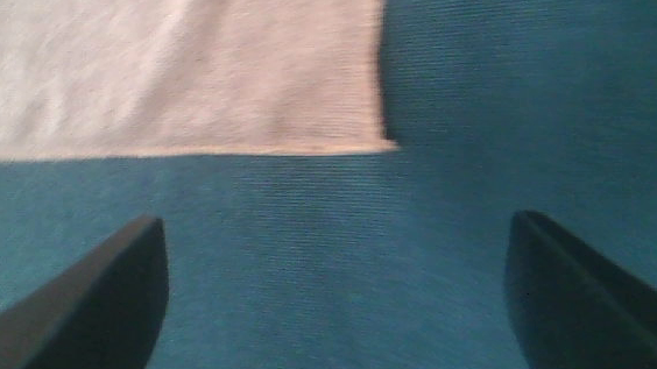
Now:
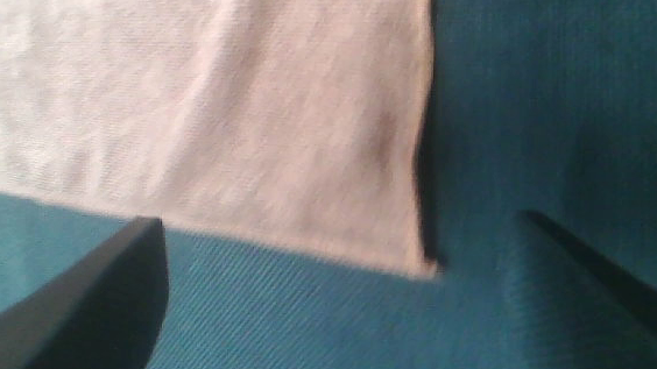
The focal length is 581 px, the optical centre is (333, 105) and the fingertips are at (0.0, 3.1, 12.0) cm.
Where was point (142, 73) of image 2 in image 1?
[109, 19]
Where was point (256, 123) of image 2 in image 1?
[228, 49]
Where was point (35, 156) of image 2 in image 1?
out of view
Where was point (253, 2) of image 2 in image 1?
out of view
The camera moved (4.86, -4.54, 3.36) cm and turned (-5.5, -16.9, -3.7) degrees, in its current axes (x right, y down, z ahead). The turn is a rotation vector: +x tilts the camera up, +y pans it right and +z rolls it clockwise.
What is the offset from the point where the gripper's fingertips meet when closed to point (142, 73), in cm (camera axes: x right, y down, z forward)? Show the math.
Same point in image 1: (109, 19)
Lens distortion: small
With the camera's turn undone = (109, 19) rotated by (5.5, 16.9, 3.7) degrees = (295, -40)
Shift in x = 295 - 142 = 153 px
Pixels from centre = 295 - 333 = -38 px
Depth = (focal length * move right - pixels from centre * move ahead) / shift = (581 * 4.86 - (-38) * 3.36) / 153 = (2823.66 - (-127.68)) / 153 = 2951.34 / 153 = 19.3 cm
Right of the camera = (x - centre x) * depth / focal length = (142 - 333) * 19.3 / 581 = -6.3 cm
Down from the camera = (y - centre y) * depth / focal length = (73 - 105) * 19.3 / 581 = -1.1 cm
Offset = (right, down, depth) - fingertips = (-6.3, -1.1, 19.3) - (0.0, 3.1, 12.0) = (-6.3, -4.2, 7.3) cm
Would the fingertips close on that exact spot? no
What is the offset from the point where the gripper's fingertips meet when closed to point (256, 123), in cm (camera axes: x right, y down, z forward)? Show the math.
Same point in image 1: (228, 49)
Lens distortion: small
With the camera's turn undone = (228, 49) rotated by (5.5, 16.9, 3.7) degrees = (406, -9)
Shift in x = 406 - 256 = 150 px
Pixels from centre = 406 - 333 = 73 px
Depth = (focal length * move right - pixels from centre * move ahead) / shift = (581 * 4.86 - 73 * 3.36) / 150 = (2823.66 - 245.28) / 150 = 2578.38 / 150 = 17.2 cm
Right of the camera = (x - centre x) * depth / focal length = (256 - 333) * 17.2 / 581 = -2.3 cm
Down from the camera = (y - centre y) * depth / focal length = (123 - 105) * 17.2 / 581 = 0.5 cm
Offset = (right, down, depth) - fingertips = (-2.3, 0.5, 17.2) - (0.0, 3.1, 12.0) = (-2.3, -2.6, 5.2) cm
Would the fingertips close on that exact spot? no
